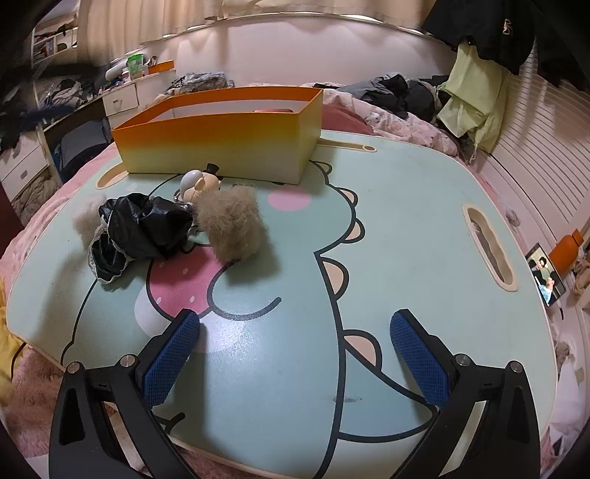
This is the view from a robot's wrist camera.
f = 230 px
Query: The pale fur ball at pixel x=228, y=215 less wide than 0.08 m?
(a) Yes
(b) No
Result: a
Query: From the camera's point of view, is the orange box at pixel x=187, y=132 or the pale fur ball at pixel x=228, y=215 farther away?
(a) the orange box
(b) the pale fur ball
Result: a
